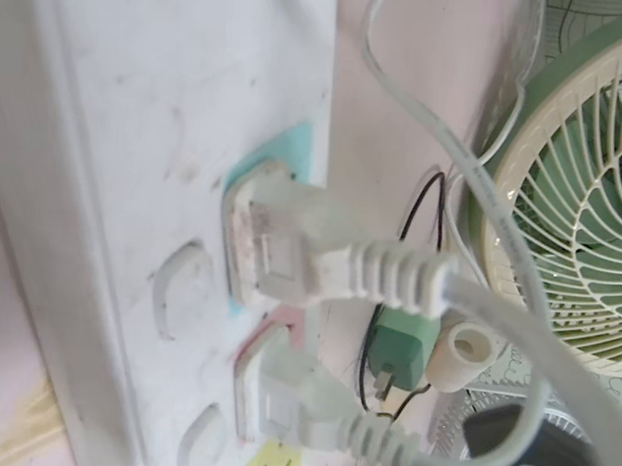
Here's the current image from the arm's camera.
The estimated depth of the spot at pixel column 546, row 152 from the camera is 399 millimetres.
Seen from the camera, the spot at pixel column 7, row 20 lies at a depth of 64 millimetres.
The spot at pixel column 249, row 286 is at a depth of 114 millimetres.
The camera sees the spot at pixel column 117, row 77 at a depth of 73 millimetres.
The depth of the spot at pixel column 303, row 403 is 123 millimetres.
